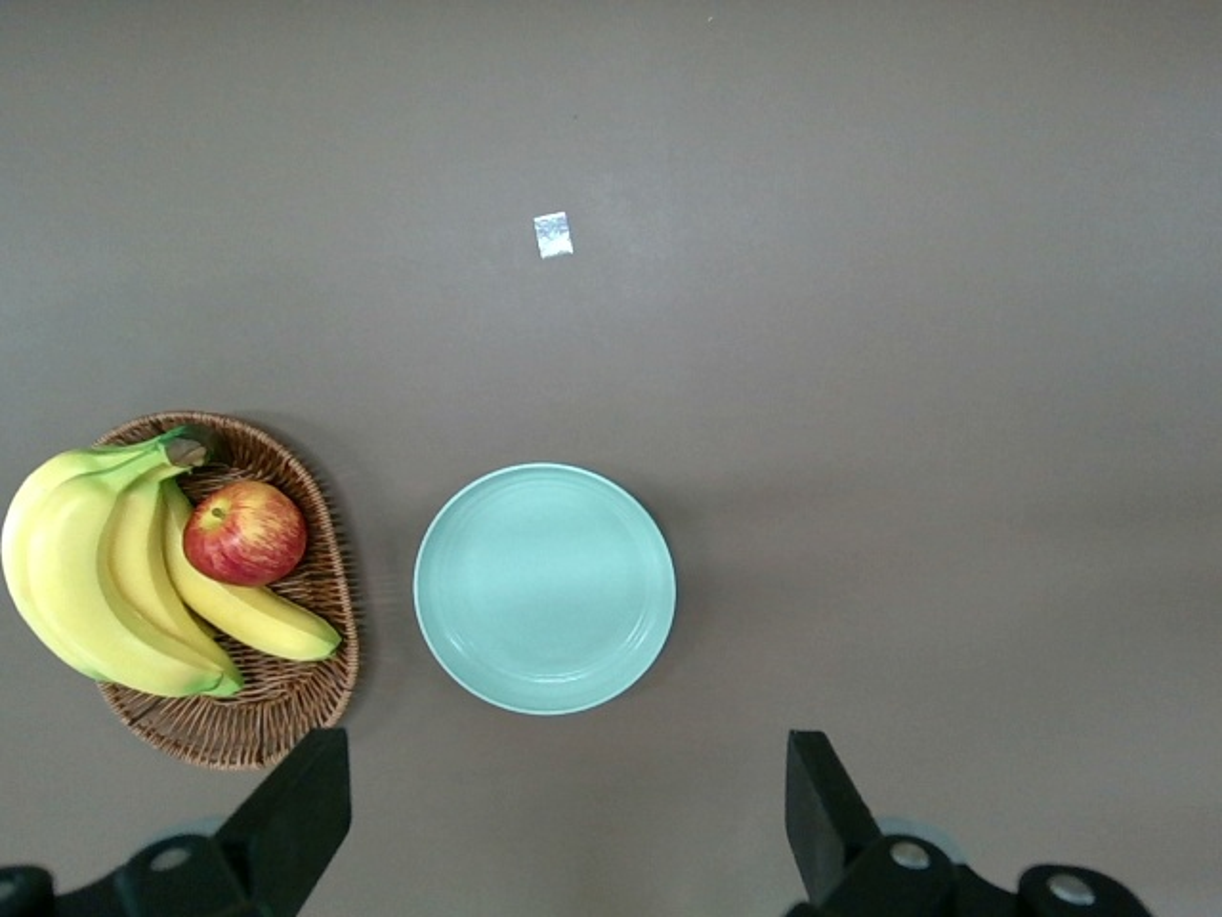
- Which side edge, left or right, could the red apple reach only after the longer sideways trip?
- right
- If the red apple were laid flat and centered on top of the plate at 545,572, would it overhang the edges?
- no
- Standing equally far from each, which of the red apple or the plate at 545,572 would call for the longer focal length to fill the shot?
- the red apple
- Turn this picture through a full turn: is the red apple then on the right or left of it?
- left
- If the hand sits mid-frame, which side of it, left or right, has less room to spare because of the brown wicker basket at 249,730?
- left
